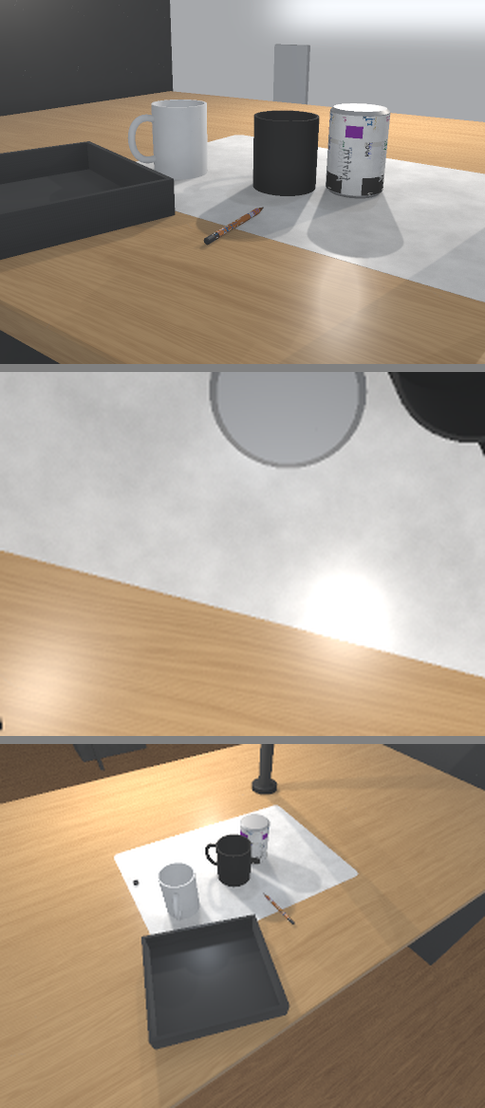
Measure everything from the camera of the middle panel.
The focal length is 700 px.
Q: Is the surface at <336, 481> less than 0.59 m out from the lens?
A: yes
Q: Any idea how far the surface at <74, 503> is from the can at <289, 379> (m)?
A: approx 0.216 m
Q: am i right that the surface at <258, 488> is further from camera than the can at <289, 379>
A: yes
Q: Find the real distance, not the image one, between the surface at <336, 481> and the surface at <483, 437>. I need it in m.
A: The distance is about 0.133 m.
